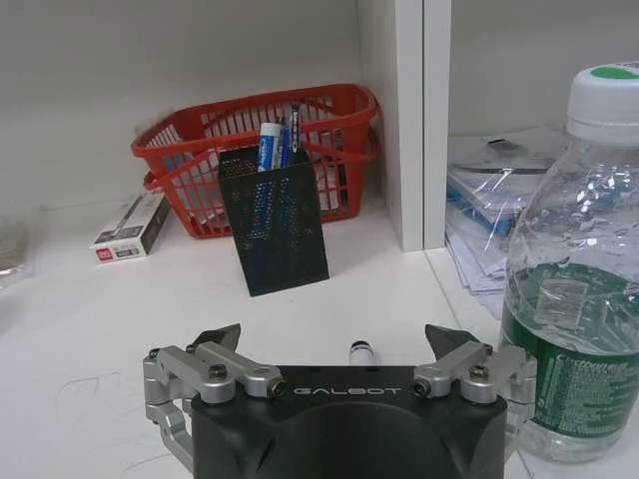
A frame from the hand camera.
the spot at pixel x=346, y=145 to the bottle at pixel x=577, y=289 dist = 26.8 cm
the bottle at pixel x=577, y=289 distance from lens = 14.2 cm
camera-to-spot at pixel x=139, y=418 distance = 25.1 cm
